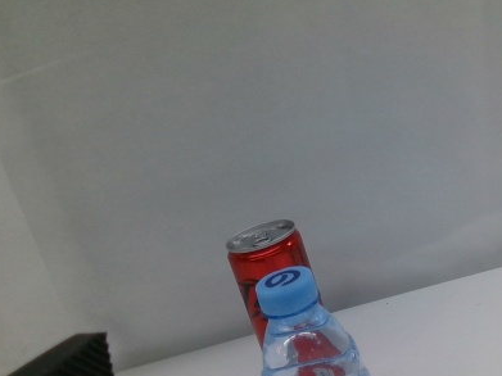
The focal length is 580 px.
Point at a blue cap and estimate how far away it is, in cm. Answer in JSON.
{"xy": [285, 288], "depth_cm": 29.5}
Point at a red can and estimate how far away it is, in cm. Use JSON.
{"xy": [265, 248], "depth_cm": 41.5}
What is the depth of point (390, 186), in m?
0.610
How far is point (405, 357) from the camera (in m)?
0.506
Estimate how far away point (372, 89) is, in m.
0.575
